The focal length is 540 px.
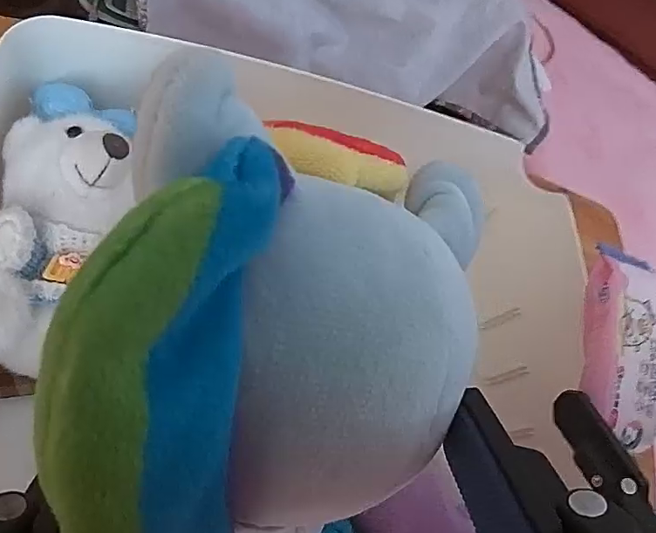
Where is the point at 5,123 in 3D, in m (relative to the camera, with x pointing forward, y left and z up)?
(0.163, 0.115, 0.052)

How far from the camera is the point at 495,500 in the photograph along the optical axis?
0.084 m

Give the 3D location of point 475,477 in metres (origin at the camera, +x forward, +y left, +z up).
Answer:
(0.092, -0.028, -0.039)

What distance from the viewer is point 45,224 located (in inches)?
6.17

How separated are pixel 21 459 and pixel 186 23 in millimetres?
307

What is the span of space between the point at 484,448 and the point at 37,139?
0.160 meters

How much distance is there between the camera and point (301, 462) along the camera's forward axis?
8.4cm

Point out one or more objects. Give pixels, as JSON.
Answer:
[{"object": "wipes pack", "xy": [630, 340]}]

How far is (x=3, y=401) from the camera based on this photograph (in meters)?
0.189

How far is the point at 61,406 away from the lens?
59 millimetres

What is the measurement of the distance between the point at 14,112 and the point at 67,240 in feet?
0.186

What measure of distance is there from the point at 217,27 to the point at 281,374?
0.343 m

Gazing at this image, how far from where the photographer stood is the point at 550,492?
0.080 m

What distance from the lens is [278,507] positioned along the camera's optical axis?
8.6 centimetres

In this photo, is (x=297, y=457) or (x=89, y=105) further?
(x=89, y=105)

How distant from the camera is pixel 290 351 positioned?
0.264 ft
